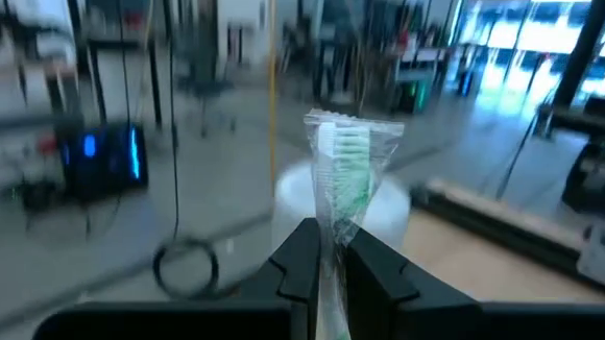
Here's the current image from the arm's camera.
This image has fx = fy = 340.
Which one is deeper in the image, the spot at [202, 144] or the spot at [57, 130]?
The spot at [202, 144].
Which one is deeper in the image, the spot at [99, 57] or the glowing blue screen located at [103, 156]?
The spot at [99, 57].
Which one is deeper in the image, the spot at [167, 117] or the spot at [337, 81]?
The spot at [337, 81].
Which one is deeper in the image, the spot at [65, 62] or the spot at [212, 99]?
The spot at [212, 99].
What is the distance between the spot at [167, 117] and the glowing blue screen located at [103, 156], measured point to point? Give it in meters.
~1.19 m.
